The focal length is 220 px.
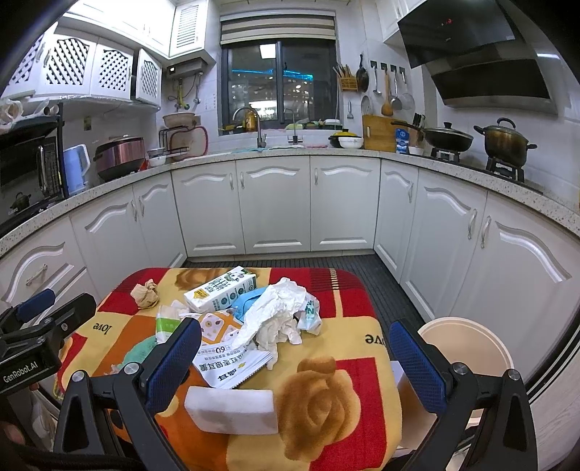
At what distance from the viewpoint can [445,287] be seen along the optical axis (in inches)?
29.85

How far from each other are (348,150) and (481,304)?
111.9 centimetres

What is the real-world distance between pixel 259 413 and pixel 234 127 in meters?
1.997

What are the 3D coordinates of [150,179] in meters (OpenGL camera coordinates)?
(-0.797, 0.440, -1.021)

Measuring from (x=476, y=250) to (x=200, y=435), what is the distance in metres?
0.855

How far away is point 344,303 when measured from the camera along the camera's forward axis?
0.386 metres

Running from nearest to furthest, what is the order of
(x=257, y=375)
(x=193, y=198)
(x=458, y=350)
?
(x=257, y=375) → (x=458, y=350) → (x=193, y=198)

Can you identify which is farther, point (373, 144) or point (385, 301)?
point (373, 144)

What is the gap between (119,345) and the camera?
0.939 ft

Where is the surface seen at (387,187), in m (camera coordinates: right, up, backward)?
(0.588, 0.435, -1.251)

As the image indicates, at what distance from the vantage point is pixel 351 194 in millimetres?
1392

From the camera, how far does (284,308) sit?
0.304 m

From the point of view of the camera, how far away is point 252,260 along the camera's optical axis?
5.199 ft

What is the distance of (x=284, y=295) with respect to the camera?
12.72 inches

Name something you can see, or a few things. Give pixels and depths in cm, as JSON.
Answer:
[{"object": "cream round bin", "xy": [468, 348], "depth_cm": 35.0}]

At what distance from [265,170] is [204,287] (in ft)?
3.700

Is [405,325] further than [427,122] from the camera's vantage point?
No

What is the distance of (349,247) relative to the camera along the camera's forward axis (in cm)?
156.9
